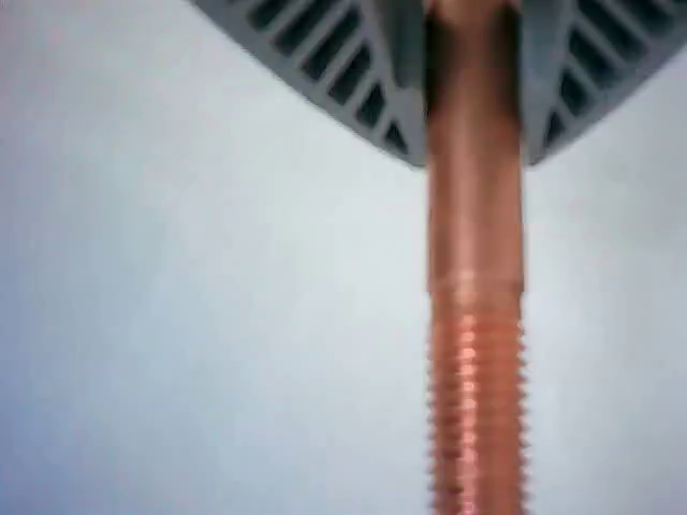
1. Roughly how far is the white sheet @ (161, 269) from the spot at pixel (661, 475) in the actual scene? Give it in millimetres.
About 247 mm apart.
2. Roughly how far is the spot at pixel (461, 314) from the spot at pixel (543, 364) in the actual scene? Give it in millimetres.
About 133 mm apart.
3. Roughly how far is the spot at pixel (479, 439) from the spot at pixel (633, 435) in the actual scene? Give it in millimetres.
About 186 mm apart.
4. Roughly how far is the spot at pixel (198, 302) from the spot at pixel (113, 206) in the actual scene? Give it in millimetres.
About 43 mm apart.
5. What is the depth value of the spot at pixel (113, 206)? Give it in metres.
That's 0.155 m.
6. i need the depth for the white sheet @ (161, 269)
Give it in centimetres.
Estimated at 16.6 cm.
